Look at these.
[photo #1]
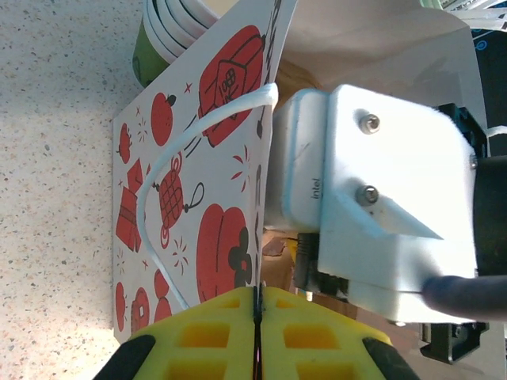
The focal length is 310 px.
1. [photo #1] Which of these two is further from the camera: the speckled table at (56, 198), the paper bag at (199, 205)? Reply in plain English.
The speckled table is more distant.
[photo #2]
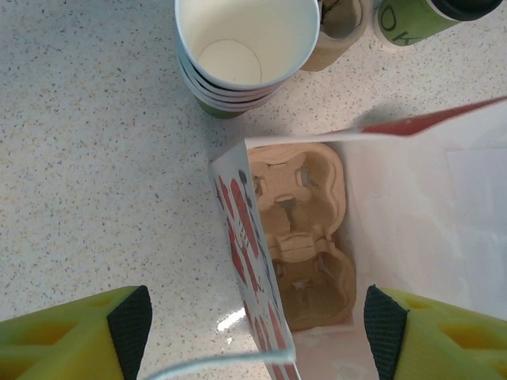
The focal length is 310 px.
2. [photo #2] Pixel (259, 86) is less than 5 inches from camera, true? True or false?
False
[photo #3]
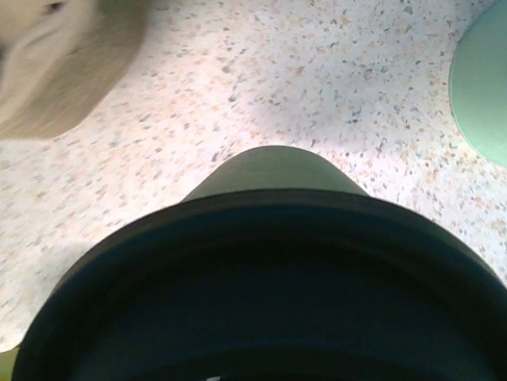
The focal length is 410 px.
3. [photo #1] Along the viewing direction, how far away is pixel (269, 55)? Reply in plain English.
About 3.8 inches.
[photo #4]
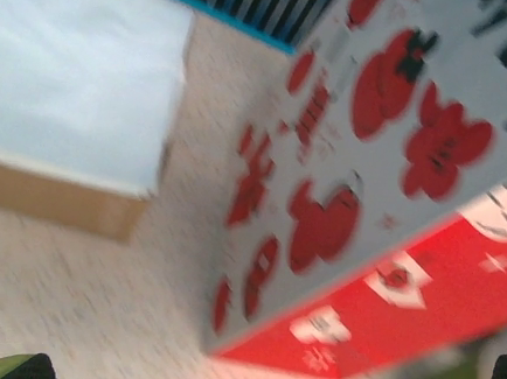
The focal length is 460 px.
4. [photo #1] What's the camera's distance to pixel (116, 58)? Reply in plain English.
Roughly 12.5 inches.
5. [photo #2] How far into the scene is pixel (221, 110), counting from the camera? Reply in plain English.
Looks like 10.8 inches.
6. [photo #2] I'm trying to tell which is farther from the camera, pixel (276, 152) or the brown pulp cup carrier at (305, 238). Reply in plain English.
The brown pulp cup carrier at (305, 238) is further away.
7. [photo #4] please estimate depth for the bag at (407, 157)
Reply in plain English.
About 7.2 inches.
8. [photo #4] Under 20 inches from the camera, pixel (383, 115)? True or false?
True
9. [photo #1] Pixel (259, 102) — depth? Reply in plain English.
The camera is 3.5 inches from pixel (259, 102).
